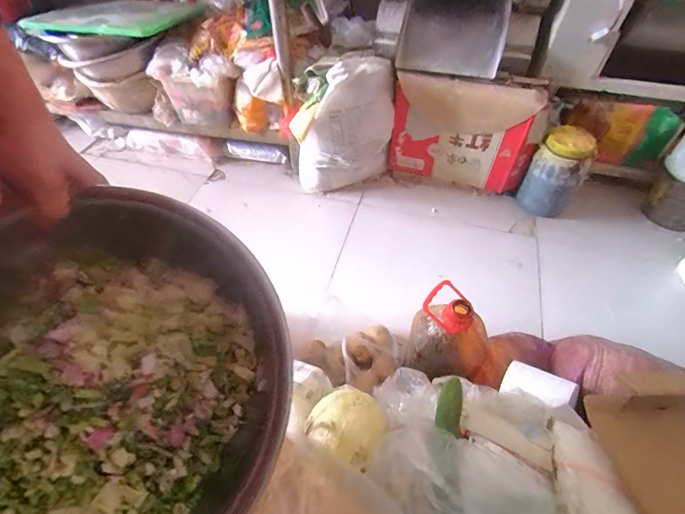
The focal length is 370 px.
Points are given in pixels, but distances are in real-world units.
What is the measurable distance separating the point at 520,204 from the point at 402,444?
116.5cm

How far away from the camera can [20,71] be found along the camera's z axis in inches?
12.87

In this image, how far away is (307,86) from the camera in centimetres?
113.8

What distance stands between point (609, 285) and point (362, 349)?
3.246ft

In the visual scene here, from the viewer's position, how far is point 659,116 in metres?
1.195

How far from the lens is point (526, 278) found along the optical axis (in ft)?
3.792

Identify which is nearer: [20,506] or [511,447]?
[20,506]

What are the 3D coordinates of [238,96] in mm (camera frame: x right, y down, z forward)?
(-367, -564, 1307)

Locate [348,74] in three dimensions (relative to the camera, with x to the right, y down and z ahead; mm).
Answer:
(16, -523, 1063)

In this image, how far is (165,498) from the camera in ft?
1.178

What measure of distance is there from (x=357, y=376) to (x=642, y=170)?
1298 millimetres

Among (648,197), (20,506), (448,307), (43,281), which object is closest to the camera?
(20,506)

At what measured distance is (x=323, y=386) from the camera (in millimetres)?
638

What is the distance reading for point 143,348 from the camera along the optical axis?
1.211ft

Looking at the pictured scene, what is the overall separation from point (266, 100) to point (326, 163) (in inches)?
11.15

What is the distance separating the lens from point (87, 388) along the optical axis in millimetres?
334

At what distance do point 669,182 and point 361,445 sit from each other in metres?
1.343

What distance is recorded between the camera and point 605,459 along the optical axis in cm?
46.9

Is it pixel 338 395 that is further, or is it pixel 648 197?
pixel 648 197

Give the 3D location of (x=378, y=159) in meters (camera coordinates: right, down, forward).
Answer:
(0.135, -0.367, 1.396)

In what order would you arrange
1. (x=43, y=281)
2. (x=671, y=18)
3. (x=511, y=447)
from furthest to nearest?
(x=671, y=18) > (x=511, y=447) > (x=43, y=281)

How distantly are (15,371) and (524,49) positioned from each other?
149.7cm

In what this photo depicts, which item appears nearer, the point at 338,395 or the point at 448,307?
the point at 338,395
